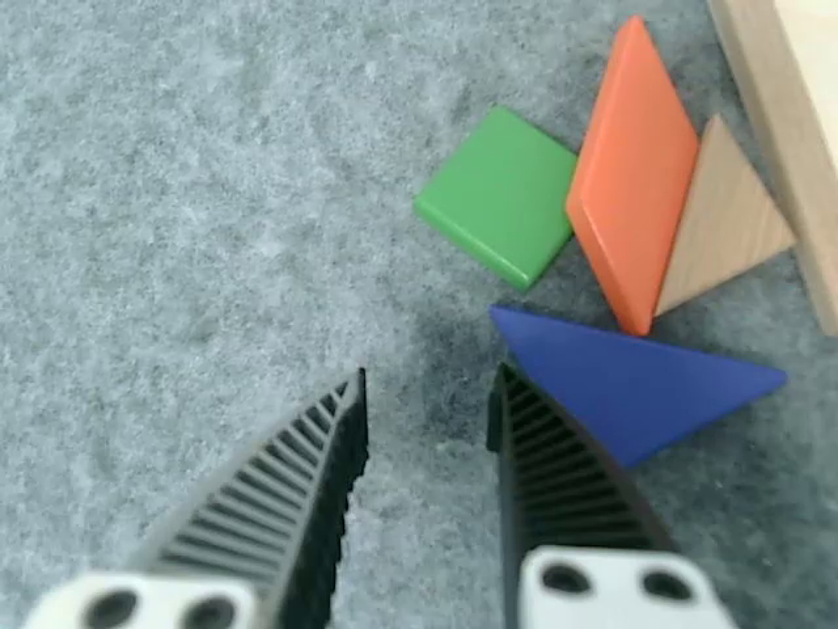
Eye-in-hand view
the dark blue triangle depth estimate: 12 cm
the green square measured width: 3 cm
